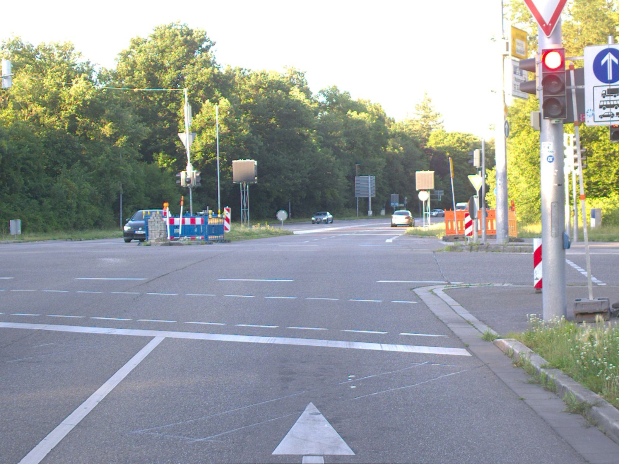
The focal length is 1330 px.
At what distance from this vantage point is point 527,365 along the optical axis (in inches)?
467

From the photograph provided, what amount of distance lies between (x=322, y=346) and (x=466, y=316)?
387cm

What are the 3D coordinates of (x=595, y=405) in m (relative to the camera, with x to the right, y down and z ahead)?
(1.99, 1.20, 9.23)

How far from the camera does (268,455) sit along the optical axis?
7849mm

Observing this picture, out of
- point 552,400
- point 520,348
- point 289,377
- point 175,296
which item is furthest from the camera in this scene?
point 175,296

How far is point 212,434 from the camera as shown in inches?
340

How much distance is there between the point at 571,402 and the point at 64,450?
393 centimetres

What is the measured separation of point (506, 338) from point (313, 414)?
500 cm

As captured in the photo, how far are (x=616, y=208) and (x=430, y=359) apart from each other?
52.7 m

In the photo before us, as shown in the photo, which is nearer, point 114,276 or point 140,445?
point 140,445

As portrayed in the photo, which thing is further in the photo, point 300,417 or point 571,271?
point 571,271

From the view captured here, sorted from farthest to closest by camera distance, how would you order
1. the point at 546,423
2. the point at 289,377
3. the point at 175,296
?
the point at 175,296, the point at 289,377, the point at 546,423

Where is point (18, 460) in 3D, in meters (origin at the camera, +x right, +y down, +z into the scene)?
(-1.70, 1.33, 7.75)

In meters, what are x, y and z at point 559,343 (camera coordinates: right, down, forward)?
(2.36, 1.04, 12.52)

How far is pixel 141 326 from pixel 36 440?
7341 millimetres

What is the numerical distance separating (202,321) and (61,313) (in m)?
2.29

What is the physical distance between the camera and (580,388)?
1016cm

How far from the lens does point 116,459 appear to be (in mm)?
7824

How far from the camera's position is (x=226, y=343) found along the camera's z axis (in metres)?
13.9

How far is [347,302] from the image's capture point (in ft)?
61.7

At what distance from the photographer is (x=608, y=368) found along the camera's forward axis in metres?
10.2

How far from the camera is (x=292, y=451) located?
8102 millimetres

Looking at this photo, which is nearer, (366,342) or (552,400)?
(552,400)
